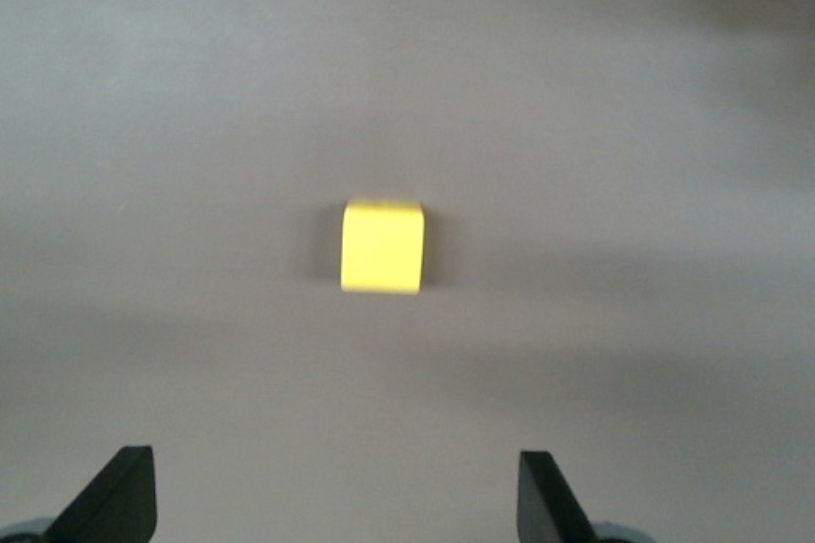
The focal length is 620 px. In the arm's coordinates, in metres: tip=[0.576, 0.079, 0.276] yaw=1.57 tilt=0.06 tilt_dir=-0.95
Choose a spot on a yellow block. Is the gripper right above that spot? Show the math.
Yellow block: at (381, 253)
Spot straight below the gripper: (381, 282)
Gap right in the picture ≈ 0.000 m
Gap up in the picture ≈ 0.018 m
Picture right, in the arm's axes = (cos(yaw), sin(yaw)) = (cos(1.57), sin(1.57)) = (0.001, 1.000)
Picture up, in the arm's axes = (-sin(yaw), cos(yaw)) = (-1.000, 0.001)
Move = gap right × picture right + gap up × picture up = 0.000 × (0.001, 1.000) + 0.018 × (-1.000, 0.001) = (-0.018, 0.000) m
Goal = tip + move = (0.576, 0.079) + (-0.018, 0.000) = (0.558, 0.079) m
Distance to move = √((-0.018)² + 0.000²) = 0.018 m
Lined up (within 0.02 m)? 0.018 < 0.02, so yes
